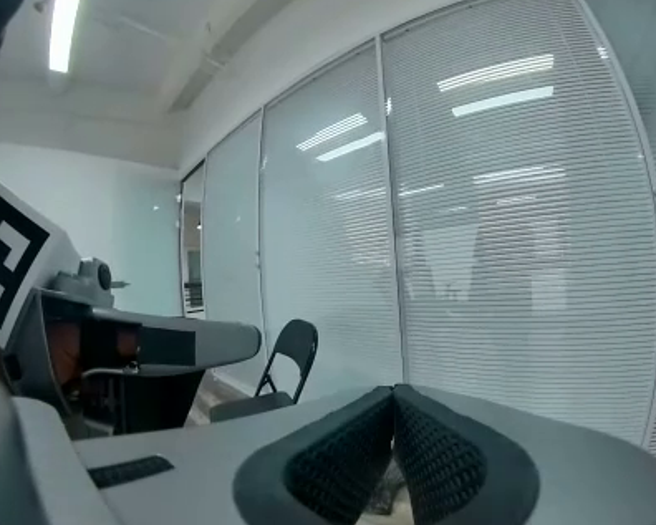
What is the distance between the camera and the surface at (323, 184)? About 142.2cm
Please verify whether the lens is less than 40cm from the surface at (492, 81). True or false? False
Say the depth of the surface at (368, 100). About 121.7cm
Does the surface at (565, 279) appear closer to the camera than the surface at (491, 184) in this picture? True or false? True
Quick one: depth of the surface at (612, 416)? About 47.0cm
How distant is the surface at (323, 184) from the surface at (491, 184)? About 90.3cm
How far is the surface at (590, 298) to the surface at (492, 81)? About 100.4cm
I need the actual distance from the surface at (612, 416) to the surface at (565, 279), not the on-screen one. About 62.4cm
